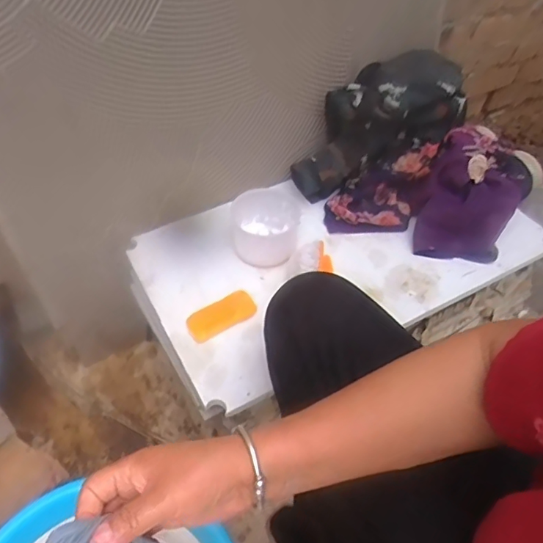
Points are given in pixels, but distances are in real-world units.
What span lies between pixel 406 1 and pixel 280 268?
520 millimetres

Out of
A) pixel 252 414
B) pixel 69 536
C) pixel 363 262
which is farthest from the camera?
pixel 363 262

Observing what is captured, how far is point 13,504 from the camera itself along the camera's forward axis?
26.67 inches

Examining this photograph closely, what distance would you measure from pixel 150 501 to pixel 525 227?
2.365 feet

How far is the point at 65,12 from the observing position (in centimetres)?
57.6

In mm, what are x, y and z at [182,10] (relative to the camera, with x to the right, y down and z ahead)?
(-117, -340, 639)

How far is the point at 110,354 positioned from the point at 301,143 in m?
0.521

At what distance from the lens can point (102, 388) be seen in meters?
0.873

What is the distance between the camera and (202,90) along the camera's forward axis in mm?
724

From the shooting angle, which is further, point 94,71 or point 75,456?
point 75,456

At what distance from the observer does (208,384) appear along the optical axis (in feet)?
2.105

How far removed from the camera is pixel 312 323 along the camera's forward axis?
0.520 meters

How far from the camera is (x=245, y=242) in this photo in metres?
0.741

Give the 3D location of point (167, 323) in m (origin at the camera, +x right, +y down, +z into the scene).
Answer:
(-0.148, 0.074, 0.690)

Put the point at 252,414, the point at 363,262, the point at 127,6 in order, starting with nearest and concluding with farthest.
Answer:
the point at 127,6 → the point at 252,414 → the point at 363,262

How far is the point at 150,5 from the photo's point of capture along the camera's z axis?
0.620 metres

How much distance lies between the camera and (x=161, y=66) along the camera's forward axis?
0.677 meters

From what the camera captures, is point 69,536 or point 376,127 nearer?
point 69,536

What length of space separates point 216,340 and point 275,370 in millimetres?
146

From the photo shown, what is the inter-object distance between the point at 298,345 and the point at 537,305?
58.3 centimetres

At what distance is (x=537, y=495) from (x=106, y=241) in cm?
64.0

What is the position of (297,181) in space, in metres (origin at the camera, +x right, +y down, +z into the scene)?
(0.044, -0.157, 0.869)

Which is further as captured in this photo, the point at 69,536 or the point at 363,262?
the point at 363,262
